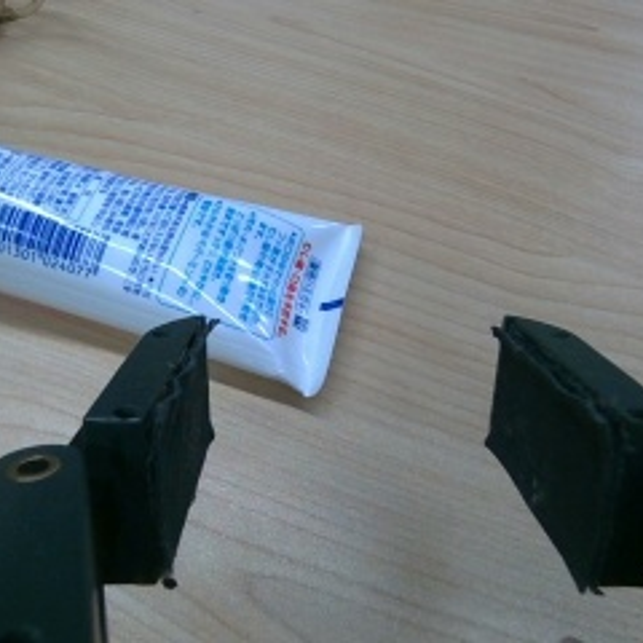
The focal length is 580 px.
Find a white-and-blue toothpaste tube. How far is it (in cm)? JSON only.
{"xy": [70, 223], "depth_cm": 15.2}
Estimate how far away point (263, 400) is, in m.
0.157
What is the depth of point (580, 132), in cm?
22.6
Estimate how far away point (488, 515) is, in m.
0.141
